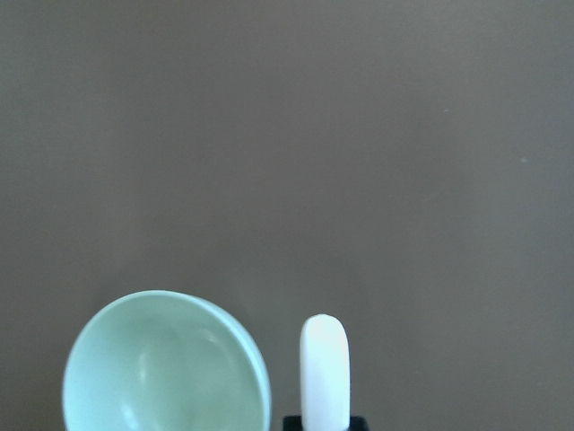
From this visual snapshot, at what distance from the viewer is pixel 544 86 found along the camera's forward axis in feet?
0.84

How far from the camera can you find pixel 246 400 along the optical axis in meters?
0.28

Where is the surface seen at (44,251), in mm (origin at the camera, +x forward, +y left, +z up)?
(334, 197, -30)

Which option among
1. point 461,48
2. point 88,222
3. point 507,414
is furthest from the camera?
point 88,222

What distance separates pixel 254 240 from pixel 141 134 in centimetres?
12.3

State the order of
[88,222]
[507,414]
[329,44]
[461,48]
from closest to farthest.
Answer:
[507,414]
[461,48]
[329,44]
[88,222]

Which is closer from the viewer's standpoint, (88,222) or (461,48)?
(461,48)

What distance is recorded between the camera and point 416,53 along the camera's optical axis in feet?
0.91

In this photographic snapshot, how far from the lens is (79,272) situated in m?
0.33

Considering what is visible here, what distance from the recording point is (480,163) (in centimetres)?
26.3

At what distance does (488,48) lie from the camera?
26.7 centimetres

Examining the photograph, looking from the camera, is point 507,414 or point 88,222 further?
point 88,222

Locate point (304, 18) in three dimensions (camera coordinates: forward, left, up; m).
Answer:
(0.296, -0.012, 0.140)

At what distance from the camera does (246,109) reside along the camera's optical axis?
0.30 metres

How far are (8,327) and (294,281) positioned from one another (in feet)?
0.80

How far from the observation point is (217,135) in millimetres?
305

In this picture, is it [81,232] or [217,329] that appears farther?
[81,232]

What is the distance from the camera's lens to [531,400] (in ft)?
0.81

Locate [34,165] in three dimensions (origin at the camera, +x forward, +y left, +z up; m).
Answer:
(0.342, 0.210, 0.040)

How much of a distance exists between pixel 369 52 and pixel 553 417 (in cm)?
25.5

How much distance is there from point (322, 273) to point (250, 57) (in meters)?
0.17

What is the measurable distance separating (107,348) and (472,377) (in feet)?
0.78

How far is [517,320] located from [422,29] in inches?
7.72
